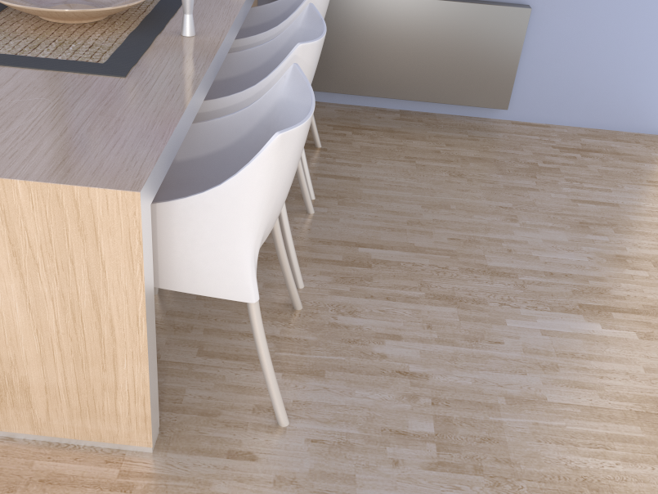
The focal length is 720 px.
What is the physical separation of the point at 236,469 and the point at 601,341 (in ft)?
3.98

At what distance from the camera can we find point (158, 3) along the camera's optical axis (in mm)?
2404

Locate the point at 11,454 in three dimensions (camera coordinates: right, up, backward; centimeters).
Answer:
(-75, -49, -170)

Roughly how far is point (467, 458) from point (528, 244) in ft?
3.64

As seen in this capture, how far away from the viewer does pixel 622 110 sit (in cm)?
367

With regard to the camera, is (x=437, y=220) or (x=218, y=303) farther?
(x=437, y=220)

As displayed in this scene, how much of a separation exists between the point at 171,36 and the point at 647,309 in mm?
1764

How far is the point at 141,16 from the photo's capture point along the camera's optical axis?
2274 millimetres

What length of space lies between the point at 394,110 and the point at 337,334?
1.83m

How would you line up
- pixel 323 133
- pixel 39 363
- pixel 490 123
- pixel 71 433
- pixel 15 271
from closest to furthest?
pixel 15 271 < pixel 39 363 < pixel 71 433 < pixel 323 133 < pixel 490 123

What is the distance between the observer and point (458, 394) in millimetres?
2016

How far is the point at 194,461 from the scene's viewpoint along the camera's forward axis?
5.70 feet

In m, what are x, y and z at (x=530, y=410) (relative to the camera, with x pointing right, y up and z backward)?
(0.54, -0.44, -1.99)

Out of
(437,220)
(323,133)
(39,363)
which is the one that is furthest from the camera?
(323,133)

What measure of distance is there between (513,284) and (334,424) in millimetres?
926

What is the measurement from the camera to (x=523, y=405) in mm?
2009

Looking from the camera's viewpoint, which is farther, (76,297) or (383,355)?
(383,355)

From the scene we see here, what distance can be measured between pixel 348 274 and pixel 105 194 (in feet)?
3.96

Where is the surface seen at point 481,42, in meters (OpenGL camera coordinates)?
(0.72, 0.97, -3.43)

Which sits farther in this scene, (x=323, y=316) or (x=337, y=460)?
(x=323, y=316)

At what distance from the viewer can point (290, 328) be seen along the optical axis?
2.18 metres

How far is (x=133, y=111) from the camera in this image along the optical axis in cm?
166

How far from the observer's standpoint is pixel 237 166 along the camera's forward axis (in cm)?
198
